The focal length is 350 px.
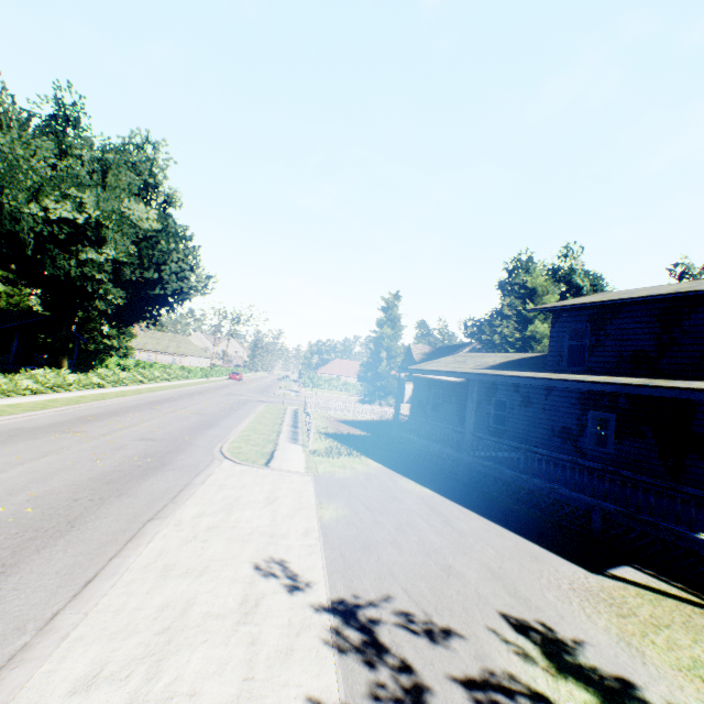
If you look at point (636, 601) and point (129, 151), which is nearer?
point (636, 601)

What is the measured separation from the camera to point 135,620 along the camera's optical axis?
462 centimetres

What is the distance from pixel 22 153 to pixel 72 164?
491cm

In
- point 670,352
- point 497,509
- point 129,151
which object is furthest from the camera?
point 129,151

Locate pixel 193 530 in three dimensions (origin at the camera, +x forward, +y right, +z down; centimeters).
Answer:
(716, -323, 363)

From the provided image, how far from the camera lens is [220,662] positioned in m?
4.14

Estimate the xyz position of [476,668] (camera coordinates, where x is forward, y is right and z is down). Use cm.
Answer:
(465, 165, 418)

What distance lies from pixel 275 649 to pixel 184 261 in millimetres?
32366

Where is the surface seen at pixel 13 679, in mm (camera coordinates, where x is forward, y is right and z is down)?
(3641, -3498, 3385)

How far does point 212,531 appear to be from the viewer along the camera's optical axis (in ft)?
23.6

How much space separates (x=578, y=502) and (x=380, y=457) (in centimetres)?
821

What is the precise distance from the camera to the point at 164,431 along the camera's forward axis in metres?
15.9

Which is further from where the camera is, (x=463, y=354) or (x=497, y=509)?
(x=463, y=354)

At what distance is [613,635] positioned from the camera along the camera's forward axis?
571 cm

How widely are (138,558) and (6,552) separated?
2.01 meters

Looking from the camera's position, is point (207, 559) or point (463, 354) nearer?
point (207, 559)

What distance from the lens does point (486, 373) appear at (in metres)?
13.8

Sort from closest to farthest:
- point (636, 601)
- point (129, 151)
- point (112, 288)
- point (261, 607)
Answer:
point (261, 607) → point (636, 601) → point (112, 288) → point (129, 151)

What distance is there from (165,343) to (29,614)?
82657 mm

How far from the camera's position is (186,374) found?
48844 millimetres

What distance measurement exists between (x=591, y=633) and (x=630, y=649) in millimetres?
507

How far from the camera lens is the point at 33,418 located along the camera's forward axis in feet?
49.9

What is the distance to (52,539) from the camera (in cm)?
627
